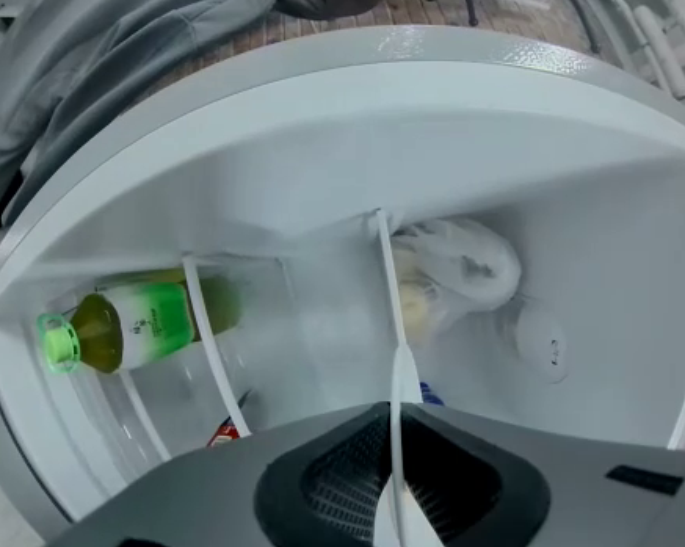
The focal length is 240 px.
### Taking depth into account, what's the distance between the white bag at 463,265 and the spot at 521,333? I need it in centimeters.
About 14.3 centimeters.

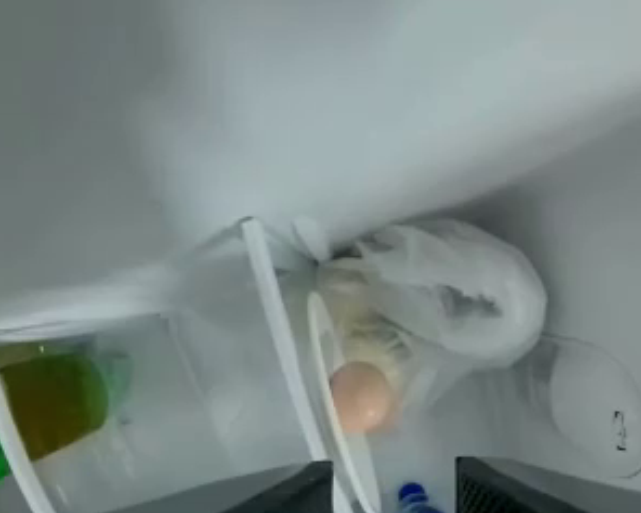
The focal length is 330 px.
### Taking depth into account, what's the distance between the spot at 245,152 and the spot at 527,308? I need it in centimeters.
About 19.8 centimeters.

